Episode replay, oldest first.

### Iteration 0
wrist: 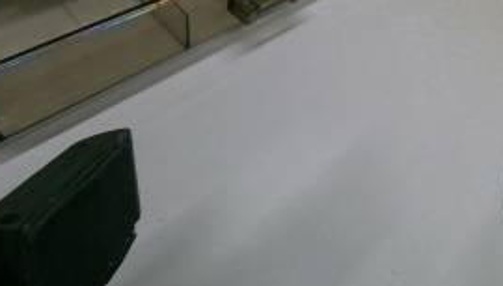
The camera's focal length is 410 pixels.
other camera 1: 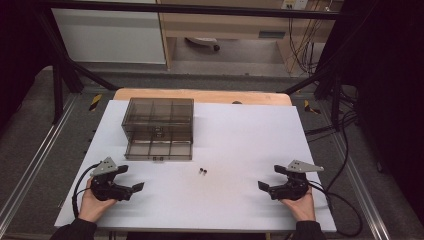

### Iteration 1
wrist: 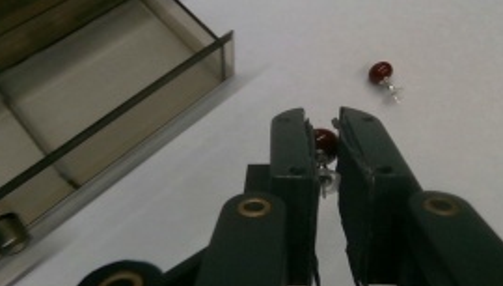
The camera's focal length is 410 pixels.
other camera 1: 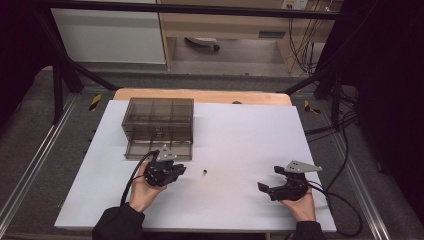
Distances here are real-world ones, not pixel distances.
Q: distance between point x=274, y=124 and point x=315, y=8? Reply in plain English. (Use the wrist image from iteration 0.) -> Measured in 3D, the distance from point x=274, y=124 to point x=315, y=8 is 7.2 cm.
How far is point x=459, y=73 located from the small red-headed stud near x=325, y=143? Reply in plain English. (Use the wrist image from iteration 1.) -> Taking depth into account, point x=459, y=73 and the small red-headed stud near x=325, y=143 are 12.7 cm apart.
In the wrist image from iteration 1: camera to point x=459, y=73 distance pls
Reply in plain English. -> Point x=459, y=73 lies at roughly 18.3 cm from the camera.
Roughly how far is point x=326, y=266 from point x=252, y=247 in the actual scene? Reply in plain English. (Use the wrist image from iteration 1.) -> The Euclidean distance from point x=326, y=266 to point x=252, y=247 measures 9.5 cm.
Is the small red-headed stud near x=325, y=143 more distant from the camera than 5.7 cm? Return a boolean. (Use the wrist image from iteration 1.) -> True
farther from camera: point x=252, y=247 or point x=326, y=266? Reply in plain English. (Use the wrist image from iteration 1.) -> Given point x=252, y=247 and point x=326, y=266, the farther one from the lens is point x=326, y=266.
